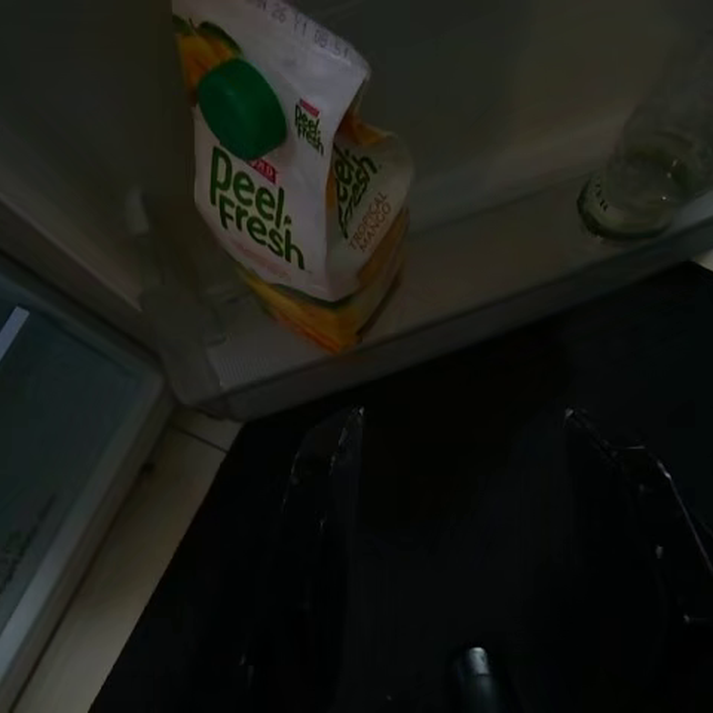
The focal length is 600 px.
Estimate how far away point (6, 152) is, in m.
0.212
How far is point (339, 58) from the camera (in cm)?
16.8
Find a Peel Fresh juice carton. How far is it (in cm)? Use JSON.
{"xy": [293, 195], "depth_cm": 20.7}
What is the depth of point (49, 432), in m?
0.490
